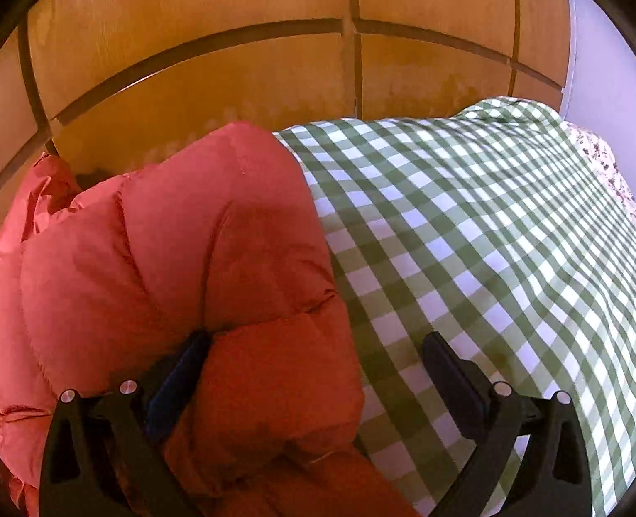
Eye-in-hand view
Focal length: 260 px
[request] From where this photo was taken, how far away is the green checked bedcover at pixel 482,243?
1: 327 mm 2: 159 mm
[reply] 2
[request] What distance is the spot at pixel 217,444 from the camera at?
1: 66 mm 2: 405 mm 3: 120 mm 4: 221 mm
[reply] 1
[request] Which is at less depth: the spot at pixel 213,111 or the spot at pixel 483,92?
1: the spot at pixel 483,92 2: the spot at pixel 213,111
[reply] 2
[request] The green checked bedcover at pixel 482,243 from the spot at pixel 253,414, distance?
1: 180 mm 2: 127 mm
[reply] 1
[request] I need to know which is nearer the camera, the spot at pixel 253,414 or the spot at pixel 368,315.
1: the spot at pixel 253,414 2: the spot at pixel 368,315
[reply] 1
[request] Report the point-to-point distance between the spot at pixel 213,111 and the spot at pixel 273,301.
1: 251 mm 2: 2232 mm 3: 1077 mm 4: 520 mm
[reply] 1
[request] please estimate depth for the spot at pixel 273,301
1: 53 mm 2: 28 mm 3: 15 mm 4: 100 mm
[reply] 4
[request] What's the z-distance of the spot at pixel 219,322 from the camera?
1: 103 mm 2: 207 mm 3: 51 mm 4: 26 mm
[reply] 1
